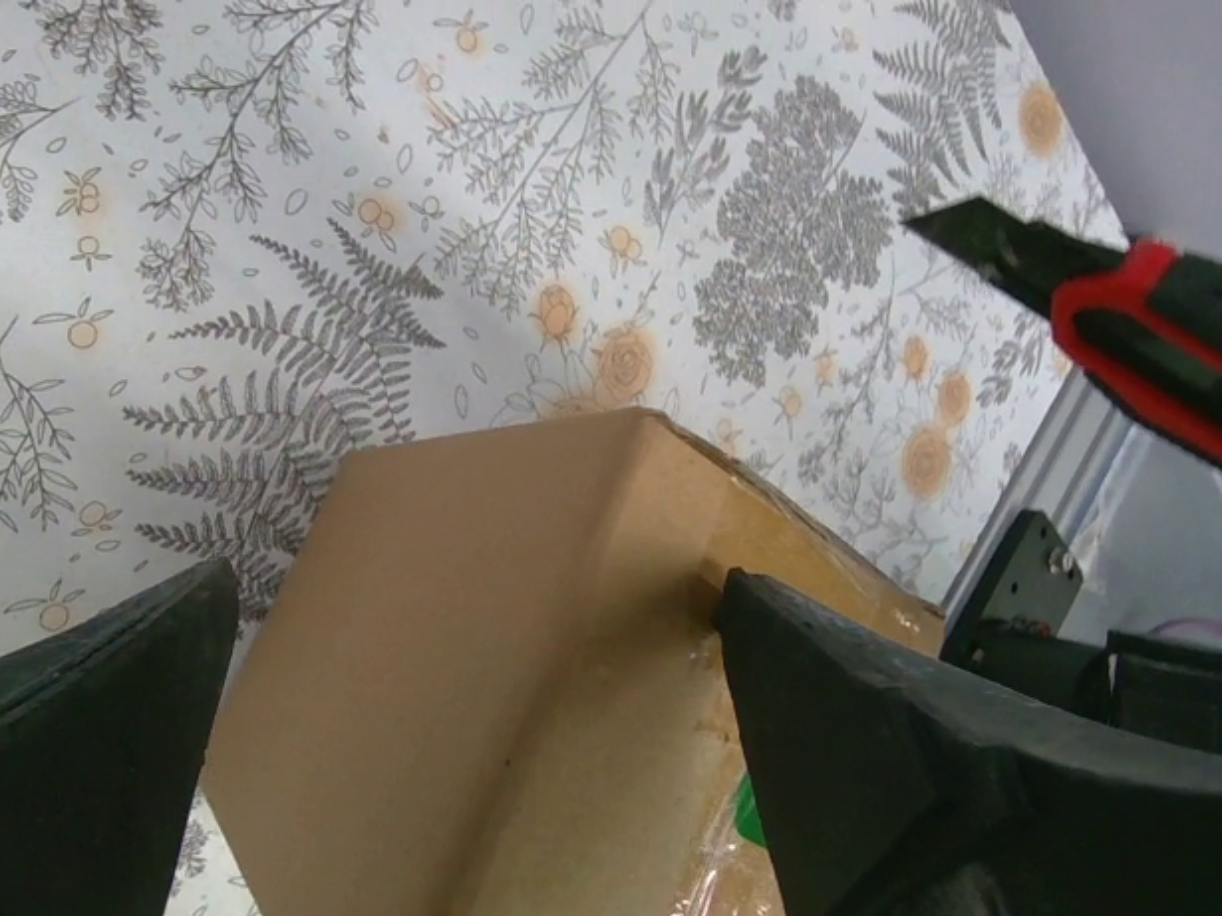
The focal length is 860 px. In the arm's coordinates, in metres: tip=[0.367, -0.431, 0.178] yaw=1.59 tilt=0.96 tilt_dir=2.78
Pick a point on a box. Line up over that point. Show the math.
Box: at (475, 763)
Where the gripper would land: (258, 538)
Offset right in the picture ≈ -0.005 m (as if seen from straight overhead; perspective puts the point's pixel right of the landing spot)
Offset up in the picture ≈ -0.026 m
Picture right, in the arm's axes = (cos(yaw), sin(yaw)) = (cos(1.59), sin(1.59)) = (-0.019, 1.000)
Picture up, in the arm's axes = (-sin(yaw), cos(yaw)) = (-1.000, -0.019)
Move = offset right · picture right + offset up · picture up = -0.005 · (-0.019, 1.000) + (-0.026) · (-1.000, -0.019) = (0.026, -0.005) m
Goal = tip + move = (0.367, -0.431) + (0.026, -0.005) = (0.393, -0.436) m
Length of the move = √(0.026² + (-0.005)²) = 0.026 m
Lined up already (within 0.02 m)? 0.026 ≥ 0.02, so no
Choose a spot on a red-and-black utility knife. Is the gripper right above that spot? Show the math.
Red-and-black utility knife: at (1195, 342)
Where the gripper would land: (258, 538)
Offset right in the picture ≈ 0.099 m
Offset up in the picture ≈ 0.042 m
Picture right, in the arm's axes = (cos(yaw), sin(yaw)) = (cos(1.59), sin(1.59)) = (-0.019, 1.000)
Picture up, in the arm's axes = (-sin(yaw), cos(yaw)) = (-1.000, -0.019)
Move = offset right · picture right + offset up · picture up = 0.099 · (-0.019, 1.000) + 0.042 · (-1.000, -0.019) = (-0.044, 0.098) m
Goal = tip + move = (0.367, -0.431) + (-0.044, 0.098) = (0.323, -0.333) m
Length of the move = √((-0.044)² + 0.098²) = 0.107 m
Lined up (within 0.02 m)? 0.107 ≥ 0.02, so no
